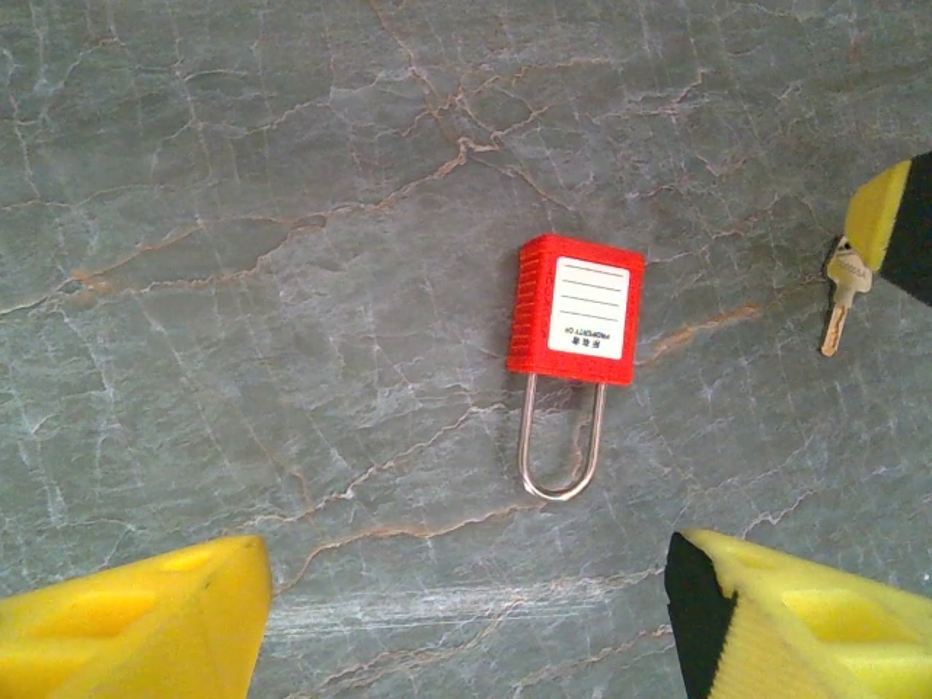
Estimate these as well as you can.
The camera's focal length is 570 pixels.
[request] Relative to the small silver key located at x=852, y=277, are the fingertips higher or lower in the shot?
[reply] In the shot, the fingertips appear lower than the small silver key located at x=852, y=277.
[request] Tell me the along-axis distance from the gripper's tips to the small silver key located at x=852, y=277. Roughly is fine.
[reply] Estimated 7 in.
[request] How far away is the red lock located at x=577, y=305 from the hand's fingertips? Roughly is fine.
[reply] approx 4 in
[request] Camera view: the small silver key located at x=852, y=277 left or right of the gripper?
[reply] The small silver key located at x=852, y=277? right.
